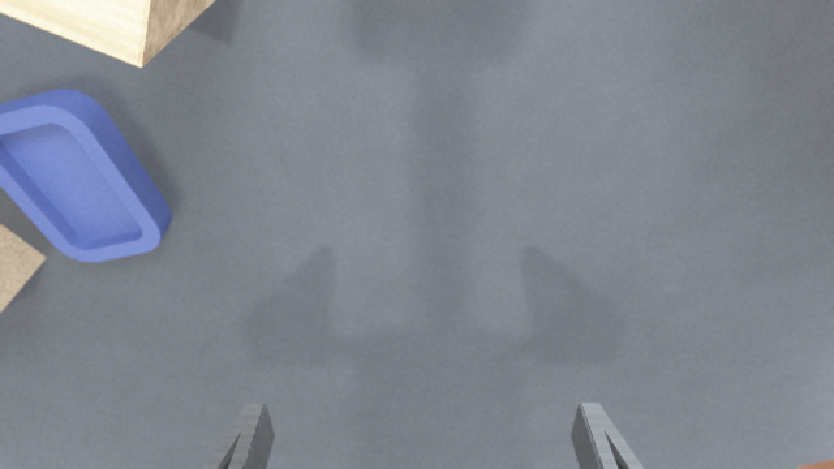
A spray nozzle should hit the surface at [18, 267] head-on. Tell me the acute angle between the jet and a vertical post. roughly 90 degrees
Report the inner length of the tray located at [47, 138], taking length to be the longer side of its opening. roughly 0.065 metres
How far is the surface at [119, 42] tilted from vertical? roughly 90 degrees
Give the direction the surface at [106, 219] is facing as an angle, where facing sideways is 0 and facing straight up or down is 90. roughly 90 degrees
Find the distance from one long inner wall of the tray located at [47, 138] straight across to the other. roughly 0.040 metres
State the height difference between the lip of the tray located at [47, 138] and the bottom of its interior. roughly 0.008 metres
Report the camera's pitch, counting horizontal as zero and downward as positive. roughly 51 degrees
